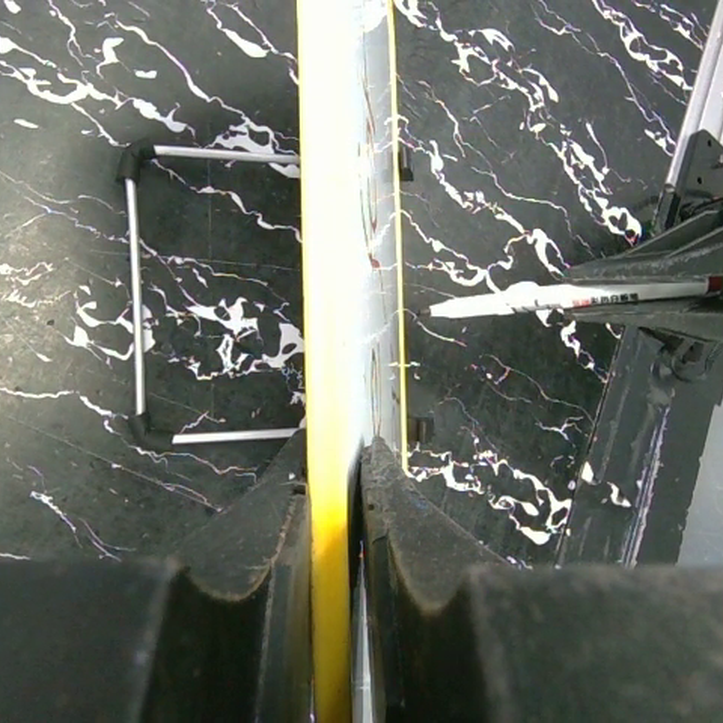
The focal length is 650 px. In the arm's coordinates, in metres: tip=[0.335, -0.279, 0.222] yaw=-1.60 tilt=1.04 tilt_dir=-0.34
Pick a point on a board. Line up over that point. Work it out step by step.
Board: at (353, 294)
Spot straight below the gripper: (152, 433)
Gap right in the picture: about -0.017 m, ignoring height (the point only appears right of the landing spot because of the viewpoint)
Gap up in the picture: about 0.027 m
Picture right, in the arm's axes = (cos(yaw), sin(yaw)) = (cos(-1.60), sin(-1.60)) = (-0.029, -1.000)
Picture up, in the arm's axes = (-sin(yaw), cos(yaw)) = (1.000, -0.029)
Move = gap right * picture right + gap up * picture up = -0.017 * (-0.029, -1.000) + 0.027 * (1.000, -0.029) = (0.027, 0.016) m
New position = tip + move = (0.335, -0.279) + (0.027, 0.016) = (0.362, -0.263) m
Distance to move = sqrt(0.027^2 + 0.016^2) = 0.031 m
Lined up to begin with (within 0.02 m)? 0.031 >= 0.02, so no
